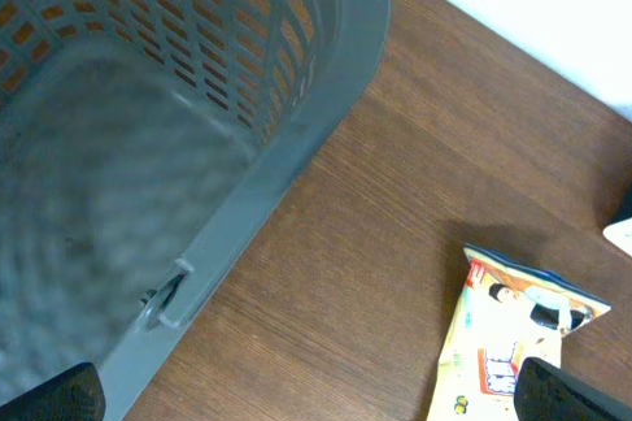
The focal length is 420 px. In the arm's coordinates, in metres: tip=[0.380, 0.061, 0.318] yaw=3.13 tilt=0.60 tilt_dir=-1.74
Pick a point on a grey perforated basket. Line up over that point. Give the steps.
Grey perforated basket: pixel (117, 124)
Spot straight below the gripper: (276, 312)
Gap right in the image ≈ -0.154 m
Gap up in the image ≈ 0.173 m
Image right, in the arm's axes = (cos(yaw), sin(yaw)) = (cos(3.13), sin(3.13)) = (-1.000, 0.012)
Image up, in the arm's axes = (-sin(yaw), cos(yaw)) = (-0.012, -1.000)
Move = gap right × image right + gap up × image up = -0.154 × (-1.000, 0.012) + 0.173 × (-0.012, -1.000) = (0.152, -0.175) m
Target = tip + move = (0.380, 0.061) + (0.152, -0.175) = (0.532, -0.114) m
Distance to move = √(0.152² + (-0.175)²) = 0.232 m
Lined up before moving (within 0.02 m)? 0.232 ≥ 0.02, so no
